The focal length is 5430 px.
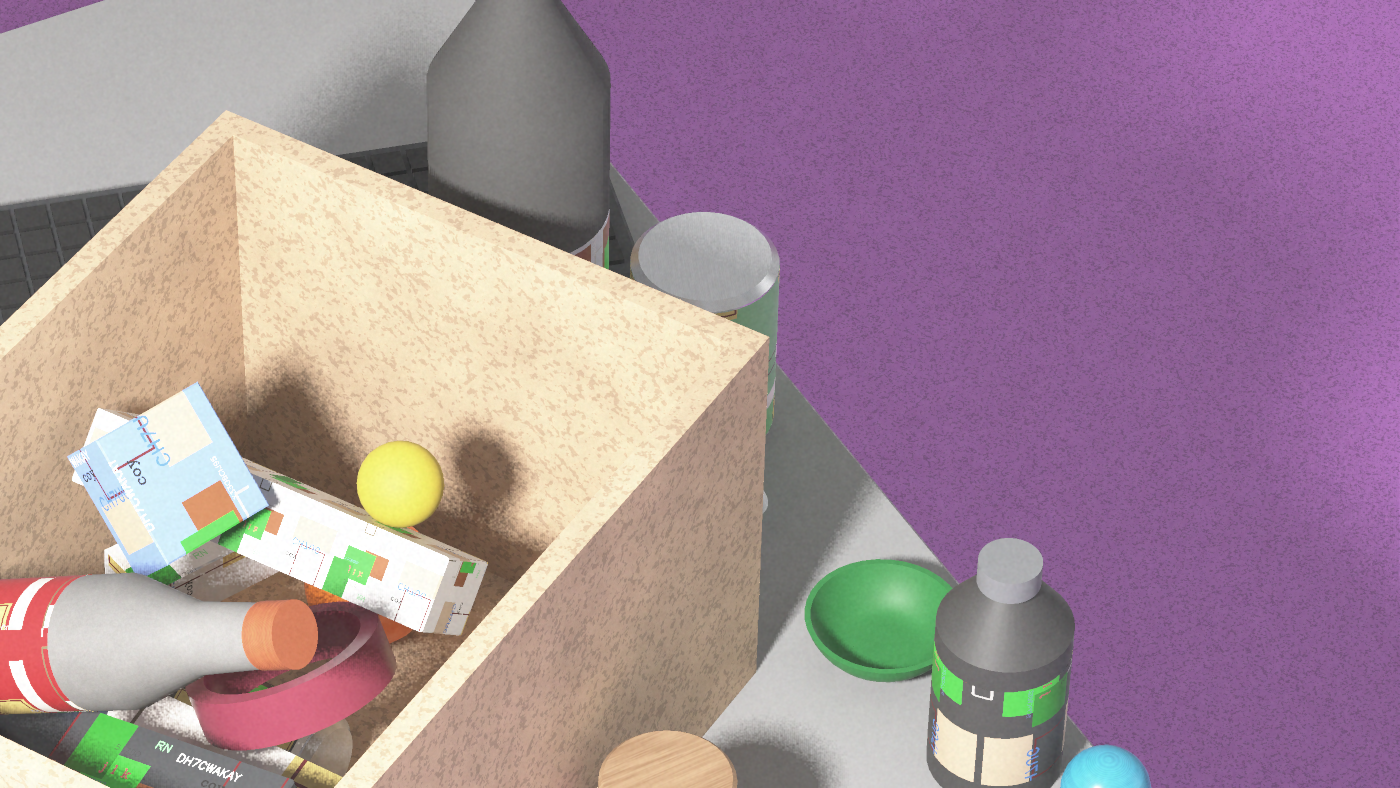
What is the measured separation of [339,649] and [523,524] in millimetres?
169

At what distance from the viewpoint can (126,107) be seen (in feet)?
9.601

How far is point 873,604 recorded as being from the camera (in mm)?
2653

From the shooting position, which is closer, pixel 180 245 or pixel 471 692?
pixel 471 692

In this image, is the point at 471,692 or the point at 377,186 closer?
the point at 471,692

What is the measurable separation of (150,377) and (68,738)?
257 mm

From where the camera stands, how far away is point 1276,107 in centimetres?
392.7

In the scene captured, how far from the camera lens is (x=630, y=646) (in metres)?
2.469

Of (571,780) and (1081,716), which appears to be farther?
(1081,716)

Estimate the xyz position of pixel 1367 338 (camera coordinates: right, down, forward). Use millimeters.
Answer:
(460, -38, 3748)

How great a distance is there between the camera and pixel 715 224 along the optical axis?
8.858 ft

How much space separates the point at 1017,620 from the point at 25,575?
1.532 feet

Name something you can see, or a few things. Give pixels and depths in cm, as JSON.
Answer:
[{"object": "bowl", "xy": [876, 618], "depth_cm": 265.0}, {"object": "ball", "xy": [400, 484], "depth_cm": 246.0}]

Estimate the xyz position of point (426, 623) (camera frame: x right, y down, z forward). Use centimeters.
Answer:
(-12.3, 10.3, 244.9)

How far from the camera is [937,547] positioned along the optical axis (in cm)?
358.9

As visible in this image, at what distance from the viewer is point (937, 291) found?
148.59 inches

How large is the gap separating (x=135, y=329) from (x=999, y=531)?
114.7 centimetres

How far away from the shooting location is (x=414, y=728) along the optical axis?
2294 millimetres
